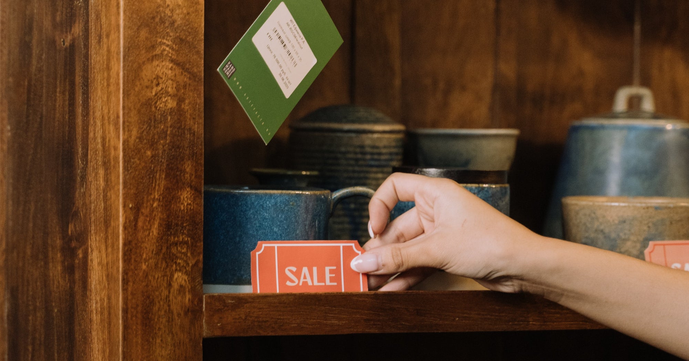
(1) what depth is the blue ceramic cup at x=259, y=224 at
(A) 1.065 meters
(B) 0.616 meters
Solution: B
(2) Depth reading at the speckled ceramic bowl at x=463, y=147?
(A) 0.786 meters
(B) 1.541 meters
(C) 0.401 meters
Solution: A
(3) Which of the spot at pixel x=368, y=13 and the tall ceramic canister at x=346, y=158 is the camera farther from?
(A) the spot at pixel x=368, y=13
(B) the tall ceramic canister at x=346, y=158
Solution: A
(4) depth of the spot at pixel x=451, y=114
(A) 0.532 meters
(B) 0.918 meters
Solution: B
(5) How far does the camera sit from the spot at pixel x=45, y=98?
(A) 0.375 meters
(B) 0.587 meters
(C) 0.917 meters
Solution: B
(6) In this picture, how far from the camera is the spot at pixel x=43, y=279?
(A) 0.282 meters
(B) 0.586 meters
(C) 1.215 meters
Solution: B
